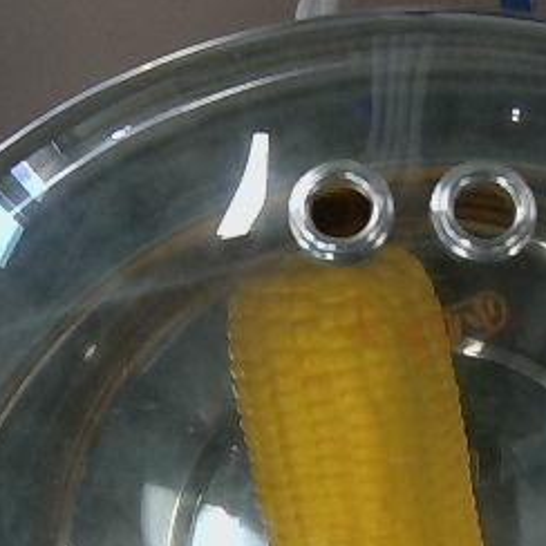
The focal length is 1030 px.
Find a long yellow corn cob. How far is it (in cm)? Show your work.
Position in the image: (347, 399)
Opposite edges: (248, 442), (458, 397)
Span in pixels = √((458 − 248)² + (442 − 397)²) = 215 px
True span ≈ 4.9 cm
Distance = focal length × true span ÷ span in pixels = 1030 × 4.9 ÷ 215 = 23.5 cm
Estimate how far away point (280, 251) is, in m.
0.214
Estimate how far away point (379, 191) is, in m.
0.197
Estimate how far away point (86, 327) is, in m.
0.203
